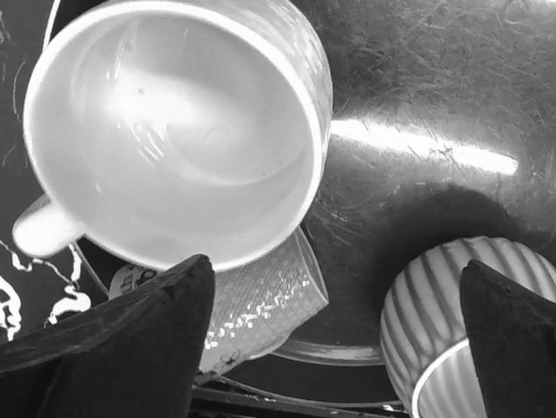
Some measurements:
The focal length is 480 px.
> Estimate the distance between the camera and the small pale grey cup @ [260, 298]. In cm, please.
21.6 centimeters
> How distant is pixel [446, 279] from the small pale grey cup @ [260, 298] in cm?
8.6 centimeters
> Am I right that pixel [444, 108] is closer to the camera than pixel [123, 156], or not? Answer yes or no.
No
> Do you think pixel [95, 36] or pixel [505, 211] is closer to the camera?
Pixel [95, 36]
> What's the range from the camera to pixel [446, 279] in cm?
21.5 centimeters
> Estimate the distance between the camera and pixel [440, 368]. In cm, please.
24.7 centimeters
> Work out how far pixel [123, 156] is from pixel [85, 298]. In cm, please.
14.7 centimeters
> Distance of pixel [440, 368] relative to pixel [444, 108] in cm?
13.8 centimeters
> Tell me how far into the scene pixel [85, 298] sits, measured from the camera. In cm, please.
29.6 centimeters
